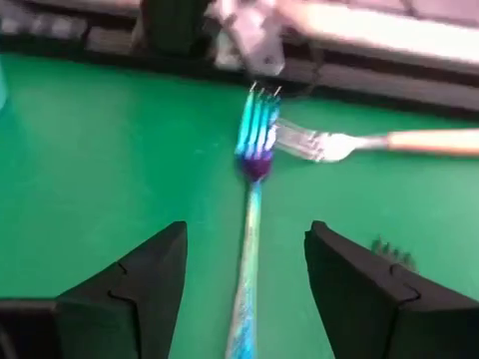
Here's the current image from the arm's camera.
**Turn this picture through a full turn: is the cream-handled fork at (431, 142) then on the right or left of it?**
right

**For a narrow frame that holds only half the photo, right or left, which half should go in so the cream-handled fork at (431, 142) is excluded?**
left

